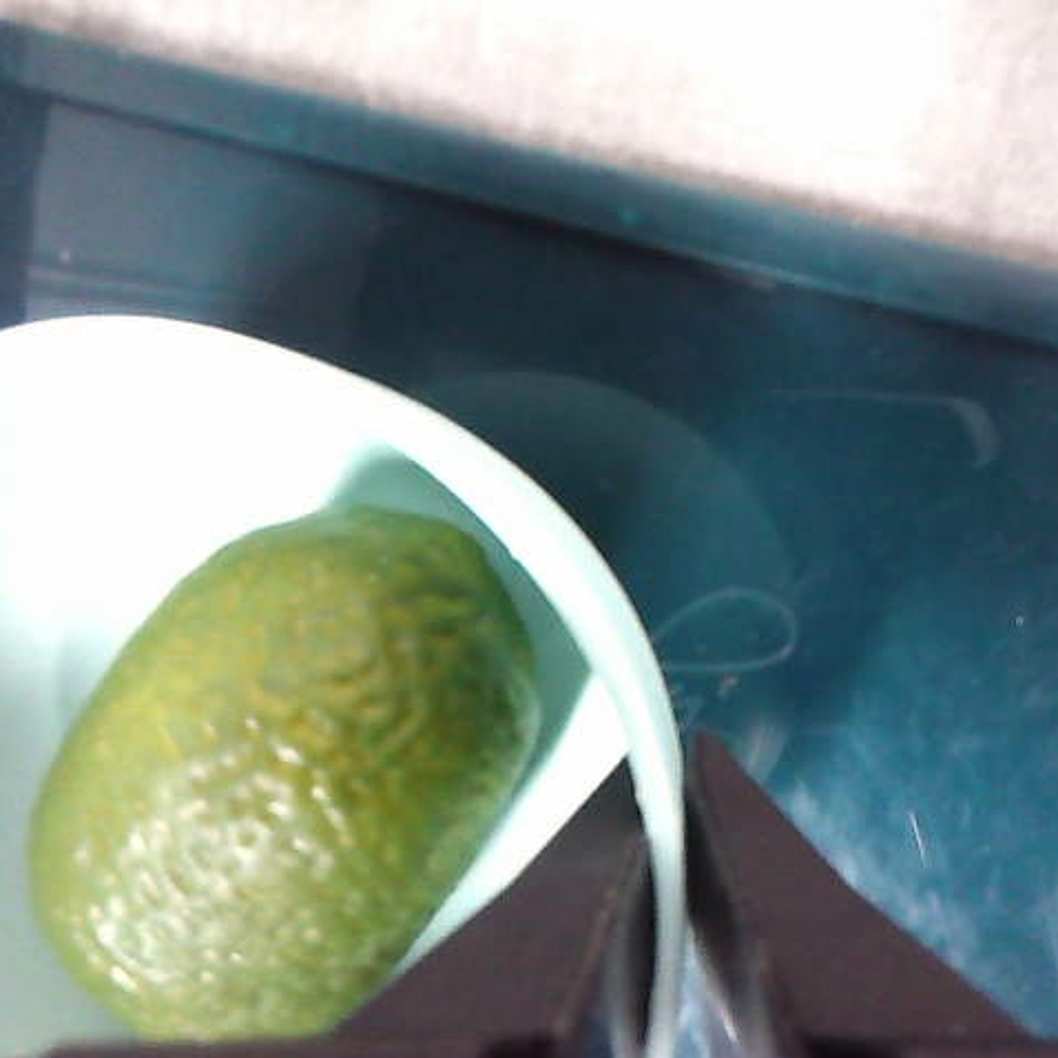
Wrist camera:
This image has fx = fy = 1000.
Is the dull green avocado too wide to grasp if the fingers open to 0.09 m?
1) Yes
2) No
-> 2
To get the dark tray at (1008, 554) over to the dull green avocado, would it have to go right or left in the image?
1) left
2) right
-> 1
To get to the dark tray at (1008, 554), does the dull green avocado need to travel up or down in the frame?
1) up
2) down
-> 1
